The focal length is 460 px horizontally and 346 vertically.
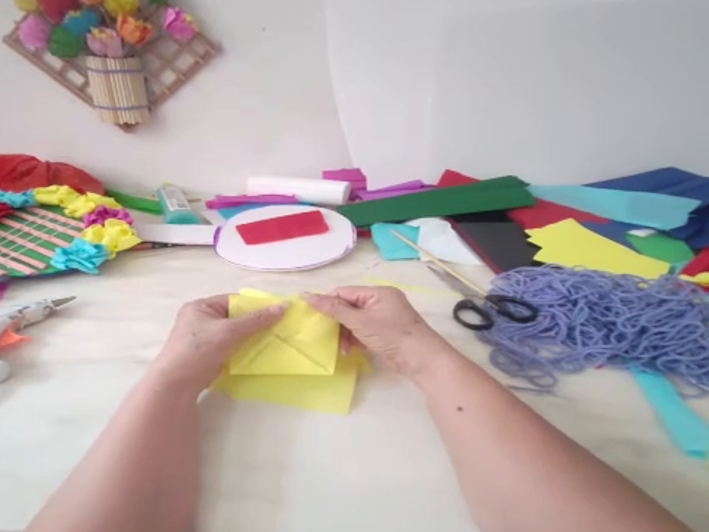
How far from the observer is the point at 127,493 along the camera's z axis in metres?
0.215

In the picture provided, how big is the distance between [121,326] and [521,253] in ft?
1.531

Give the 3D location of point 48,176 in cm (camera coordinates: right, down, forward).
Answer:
(-47.5, -18.7, 65.9)

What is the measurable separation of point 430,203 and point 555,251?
18.8cm

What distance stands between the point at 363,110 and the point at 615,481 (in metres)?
0.652

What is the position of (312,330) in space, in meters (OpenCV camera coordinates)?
(-0.034, 0.068, 0.358)

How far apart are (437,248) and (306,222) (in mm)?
175

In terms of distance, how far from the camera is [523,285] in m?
0.517

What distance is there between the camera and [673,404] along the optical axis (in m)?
0.386

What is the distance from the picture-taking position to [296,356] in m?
0.347

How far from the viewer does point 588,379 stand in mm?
406

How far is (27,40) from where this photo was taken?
600mm

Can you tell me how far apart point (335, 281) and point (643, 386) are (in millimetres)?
300

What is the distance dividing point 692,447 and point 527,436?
0.497 feet

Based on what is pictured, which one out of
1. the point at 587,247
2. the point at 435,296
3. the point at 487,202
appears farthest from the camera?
the point at 487,202

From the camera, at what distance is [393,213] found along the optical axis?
688 mm

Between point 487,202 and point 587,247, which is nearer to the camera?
point 587,247

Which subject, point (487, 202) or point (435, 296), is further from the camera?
point (487, 202)

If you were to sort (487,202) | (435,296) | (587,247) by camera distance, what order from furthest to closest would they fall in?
(487,202)
(587,247)
(435,296)

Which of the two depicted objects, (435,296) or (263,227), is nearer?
(435,296)

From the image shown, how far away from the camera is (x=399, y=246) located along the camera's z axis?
608mm

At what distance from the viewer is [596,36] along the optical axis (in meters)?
0.674

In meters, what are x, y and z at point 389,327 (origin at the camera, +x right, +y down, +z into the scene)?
(0.023, 0.060, 0.342)
